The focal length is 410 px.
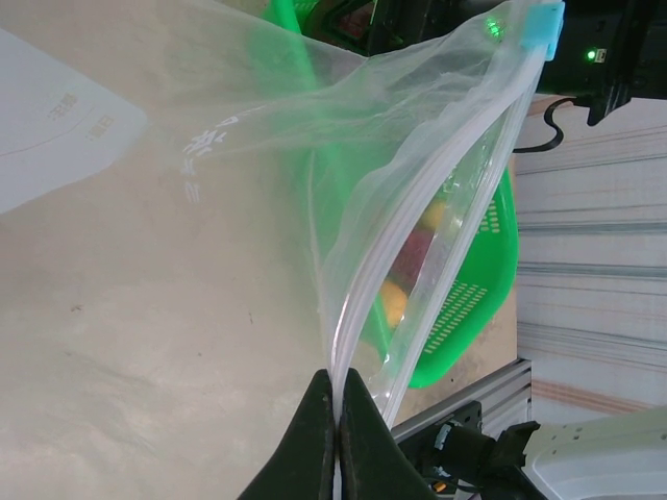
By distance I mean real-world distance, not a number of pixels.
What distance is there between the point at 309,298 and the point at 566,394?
59.6cm

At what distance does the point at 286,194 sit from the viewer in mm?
372

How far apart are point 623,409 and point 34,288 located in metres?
0.821

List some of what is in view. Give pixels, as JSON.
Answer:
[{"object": "pale zipper strip", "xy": [409, 217]}]

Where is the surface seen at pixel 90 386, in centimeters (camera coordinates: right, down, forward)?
(-15.8, 9.2, 26.5)

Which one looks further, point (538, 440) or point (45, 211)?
point (538, 440)

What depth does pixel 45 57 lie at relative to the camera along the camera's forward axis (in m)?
0.247

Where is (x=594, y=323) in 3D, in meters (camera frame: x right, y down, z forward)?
(0.454, 0.130, 0.689)

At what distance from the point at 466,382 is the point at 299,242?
1.245ft

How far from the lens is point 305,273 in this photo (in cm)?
38.9

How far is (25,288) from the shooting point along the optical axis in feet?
0.791

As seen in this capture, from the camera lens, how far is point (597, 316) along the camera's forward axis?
0.684 meters

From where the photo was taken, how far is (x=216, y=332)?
327 millimetres

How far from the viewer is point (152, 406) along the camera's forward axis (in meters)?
0.293

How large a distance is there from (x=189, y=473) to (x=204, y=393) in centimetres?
6.1

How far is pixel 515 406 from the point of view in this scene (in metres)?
0.717

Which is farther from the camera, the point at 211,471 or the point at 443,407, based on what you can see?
the point at 443,407
